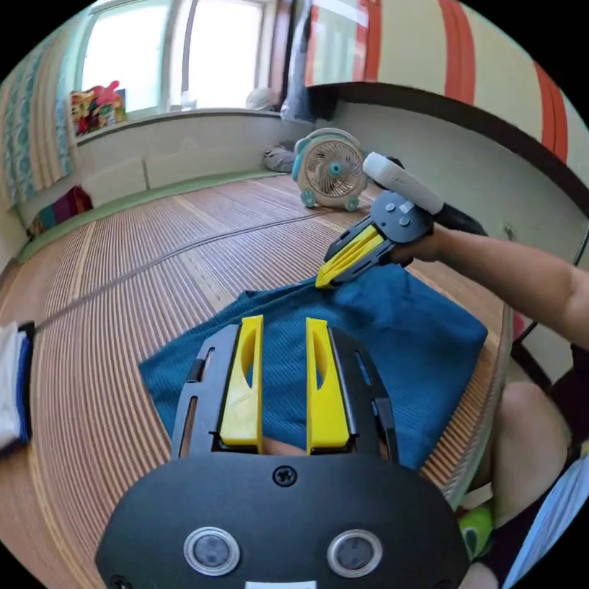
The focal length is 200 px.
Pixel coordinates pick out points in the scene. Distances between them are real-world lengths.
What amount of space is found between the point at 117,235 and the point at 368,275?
0.858 meters

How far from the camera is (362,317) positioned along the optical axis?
1.183 feet

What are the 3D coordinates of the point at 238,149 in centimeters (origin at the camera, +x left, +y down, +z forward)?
(41.4, -115.7, 134.8)

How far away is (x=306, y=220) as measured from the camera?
0.703 metres

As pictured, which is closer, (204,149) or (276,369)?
(276,369)

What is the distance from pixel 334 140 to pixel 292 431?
0.953 metres

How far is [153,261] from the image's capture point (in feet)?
1.458

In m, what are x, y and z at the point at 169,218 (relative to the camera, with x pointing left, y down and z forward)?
(0.467, -0.304, 0.660)

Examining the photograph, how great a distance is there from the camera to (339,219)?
75.2 centimetres

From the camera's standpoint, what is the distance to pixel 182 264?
0.434 metres

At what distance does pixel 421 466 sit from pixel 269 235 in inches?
23.98

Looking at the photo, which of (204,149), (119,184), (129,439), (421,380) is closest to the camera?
(129,439)

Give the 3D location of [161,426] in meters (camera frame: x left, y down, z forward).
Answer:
(0.170, 0.164, 0.185)

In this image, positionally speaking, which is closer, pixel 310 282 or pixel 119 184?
pixel 310 282

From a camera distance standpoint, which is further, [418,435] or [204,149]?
[204,149]

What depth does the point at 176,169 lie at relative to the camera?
3.772 feet

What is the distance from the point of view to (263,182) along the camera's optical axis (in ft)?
3.758

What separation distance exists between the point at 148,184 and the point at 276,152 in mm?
990

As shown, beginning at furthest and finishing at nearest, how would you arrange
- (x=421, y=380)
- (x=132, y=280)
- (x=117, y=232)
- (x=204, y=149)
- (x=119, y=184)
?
(x=204, y=149), (x=119, y=184), (x=117, y=232), (x=132, y=280), (x=421, y=380)

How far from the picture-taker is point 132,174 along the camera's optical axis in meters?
0.956

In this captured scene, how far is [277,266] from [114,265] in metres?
0.466

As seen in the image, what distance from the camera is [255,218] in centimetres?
67.2

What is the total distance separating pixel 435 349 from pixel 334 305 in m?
0.221
